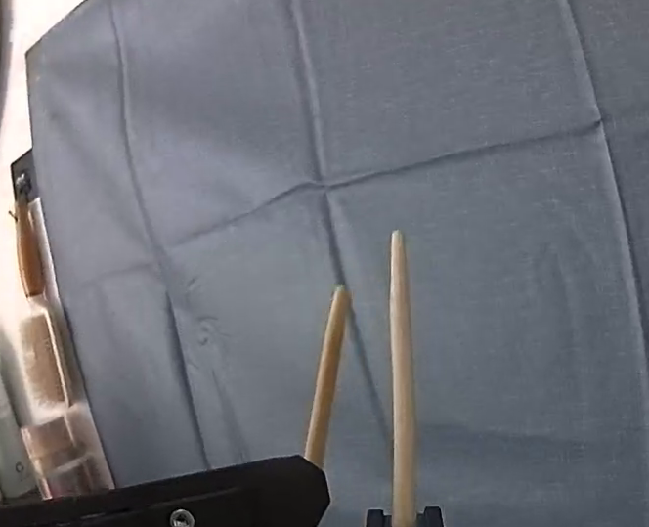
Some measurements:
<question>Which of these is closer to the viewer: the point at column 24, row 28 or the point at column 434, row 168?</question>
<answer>The point at column 434, row 168</answer>
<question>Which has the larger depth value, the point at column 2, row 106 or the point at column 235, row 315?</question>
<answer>The point at column 2, row 106</answer>
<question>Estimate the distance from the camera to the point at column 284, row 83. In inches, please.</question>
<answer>18.4 in</answer>
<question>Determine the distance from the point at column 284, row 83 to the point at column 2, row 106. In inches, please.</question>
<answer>18.1 in</answer>
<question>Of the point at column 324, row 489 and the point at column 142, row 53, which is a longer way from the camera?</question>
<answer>The point at column 142, row 53</answer>
